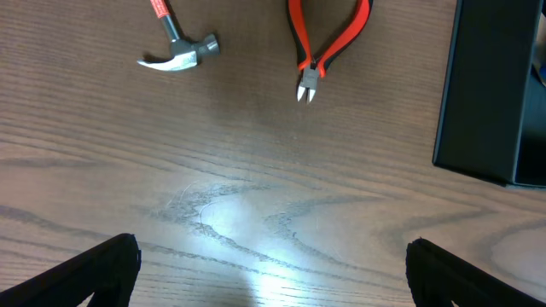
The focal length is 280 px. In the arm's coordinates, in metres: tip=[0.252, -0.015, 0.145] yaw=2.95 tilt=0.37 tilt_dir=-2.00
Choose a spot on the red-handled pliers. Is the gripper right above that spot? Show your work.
Red-handled pliers: at (313, 67)
Where the gripper would land: (258, 174)
Offset right in the picture: about 0.046 m
Offset up in the picture: about 0.092 m
Picture right, in the arm's axes = (cos(yaw), sin(yaw)) = (cos(2.95), sin(2.95)) = (-0.982, 0.190)
Picture up, in the arm's axes = (-sin(yaw), cos(yaw)) = (-0.190, -0.982)
Move = offset right * picture right + offset up * picture up = 0.046 * (-0.982, 0.190) + 0.092 * (-0.190, -0.982) = (-0.063, -0.082) m
New position = tip + move = (0.252, -0.015) + (-0.063, -0.082) = (0.189, -0.097) m
Distance to move = sqrt((-0.063)^2 + (-0.082)^2) = 0.103 m
Lined up (within 0.02 m)? 0.103 >= 0.02, so no
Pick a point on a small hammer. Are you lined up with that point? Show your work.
Small hammer: at (186, 50)
Where the gripper would land: (258, 174)
Offset right in the picture: about -0.059 m
Offset up in the picture: about 0.103 m
Picture right, in the arm's axes = (cos(yaw), sin(yaw)) = (cos(2.95), sin(2.95)) = (-0.982, 0.190)
Picture up, in the arm's axes = (-sin(yaw), cos(yaw)) = (-0.190, -0.982)
Move = offset right * picture right + offset up * picture up = -0.059 * (-0.982, 0.190) + 0.103 * (-0.190, -0.982) = (0.038, -0.112) m
New position = tip + move = (0.252, -0.015) + (0.038, -0.112) = (0.290, -0.127) m
Distance to move = sqrt(0.038^2 + (-0.112)^2) = 0.118 m
Lined up (within 0.02 m)? 0.118 >= 0.02, so no
